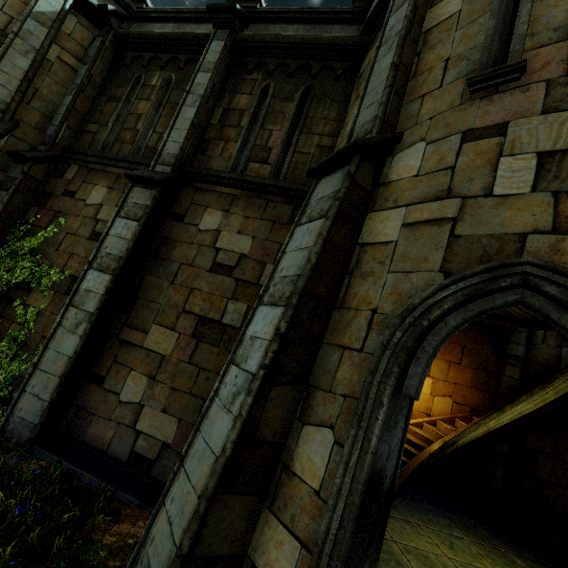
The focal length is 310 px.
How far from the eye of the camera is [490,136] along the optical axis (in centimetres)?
319

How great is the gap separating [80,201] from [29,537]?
645 centimetres

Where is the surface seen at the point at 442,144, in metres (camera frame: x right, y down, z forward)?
(1.81, -1.60, 3.56)

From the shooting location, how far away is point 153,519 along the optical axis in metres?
3.22

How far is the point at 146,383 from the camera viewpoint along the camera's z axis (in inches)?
208

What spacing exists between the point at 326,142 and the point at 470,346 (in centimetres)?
845

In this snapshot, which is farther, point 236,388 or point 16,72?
point 16,72

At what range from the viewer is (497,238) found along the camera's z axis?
271 cm

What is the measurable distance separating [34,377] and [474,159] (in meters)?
7.14

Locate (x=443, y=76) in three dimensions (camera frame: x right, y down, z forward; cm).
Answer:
(203, -265, 399)

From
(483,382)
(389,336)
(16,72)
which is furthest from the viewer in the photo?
(483,382)

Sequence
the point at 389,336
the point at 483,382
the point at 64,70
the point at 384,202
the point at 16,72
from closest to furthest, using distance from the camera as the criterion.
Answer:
1. the point at 389,336
2. the point at 384,202
3. the point at 16,72
4. the point at 64,70
5. the point at 483,382

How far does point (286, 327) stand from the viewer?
312 centimetres

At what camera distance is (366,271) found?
3510 mm

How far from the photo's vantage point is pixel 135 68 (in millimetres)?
8323

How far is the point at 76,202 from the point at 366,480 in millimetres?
8096

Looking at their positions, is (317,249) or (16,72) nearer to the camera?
(317,249)

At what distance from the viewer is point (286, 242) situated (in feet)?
13.5

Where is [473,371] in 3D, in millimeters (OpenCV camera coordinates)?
(6309, 2908, 10145)

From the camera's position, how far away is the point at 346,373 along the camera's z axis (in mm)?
3079

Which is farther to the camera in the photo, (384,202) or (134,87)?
(134,87)

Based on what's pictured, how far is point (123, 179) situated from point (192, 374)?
16.3ft

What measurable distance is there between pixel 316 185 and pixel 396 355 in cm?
264
